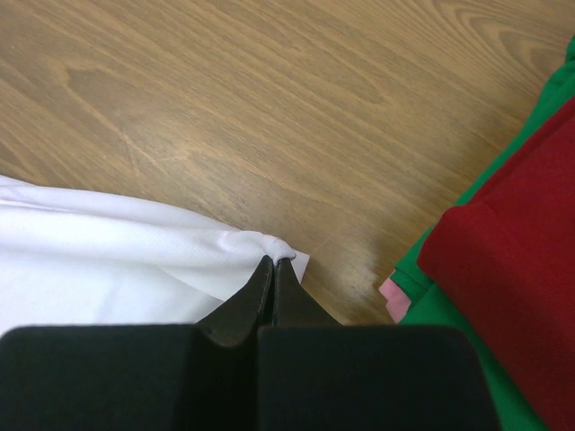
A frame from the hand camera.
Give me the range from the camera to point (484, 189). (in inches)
5 in or so.
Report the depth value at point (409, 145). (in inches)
It's 9 in away.
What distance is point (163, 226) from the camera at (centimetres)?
Point (163, 226) sits about 21 cm away.
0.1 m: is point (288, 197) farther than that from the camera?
yes
